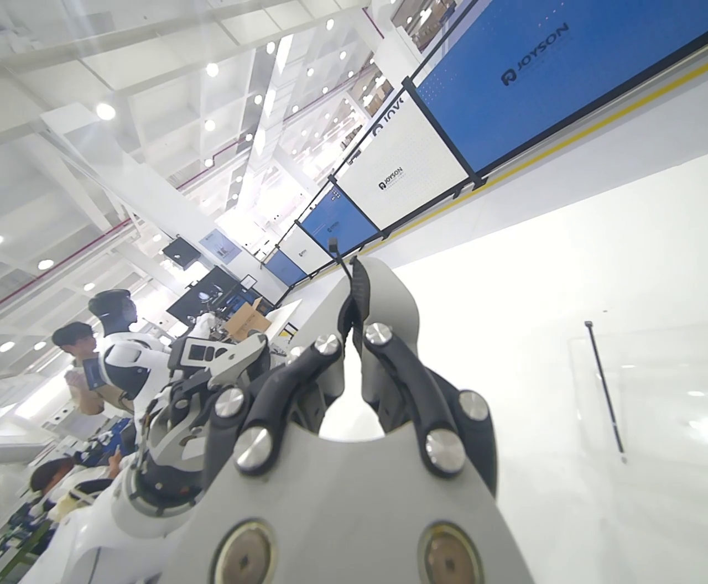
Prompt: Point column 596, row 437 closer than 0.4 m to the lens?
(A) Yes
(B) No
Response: (A)

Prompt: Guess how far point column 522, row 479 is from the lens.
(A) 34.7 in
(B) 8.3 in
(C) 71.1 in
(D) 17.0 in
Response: (B)

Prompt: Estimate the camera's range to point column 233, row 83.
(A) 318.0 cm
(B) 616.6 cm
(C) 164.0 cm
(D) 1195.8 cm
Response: (B)

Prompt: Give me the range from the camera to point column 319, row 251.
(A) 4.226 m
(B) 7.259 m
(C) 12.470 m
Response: (A)

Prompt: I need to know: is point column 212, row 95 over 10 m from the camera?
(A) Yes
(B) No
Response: (B)

